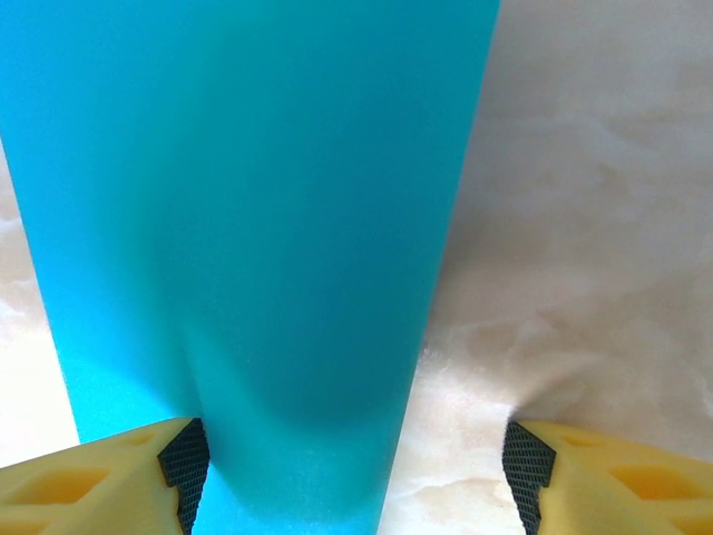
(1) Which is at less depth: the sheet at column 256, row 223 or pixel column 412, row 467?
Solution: the sheet at column 256, row 223
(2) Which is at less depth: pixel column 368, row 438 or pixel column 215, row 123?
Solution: pixel column 215, row 123
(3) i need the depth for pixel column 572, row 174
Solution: ~68 mm
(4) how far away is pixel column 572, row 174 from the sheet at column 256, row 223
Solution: ~53 mm
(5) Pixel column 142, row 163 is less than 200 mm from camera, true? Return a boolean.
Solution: true
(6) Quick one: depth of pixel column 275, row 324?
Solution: ~87 mm
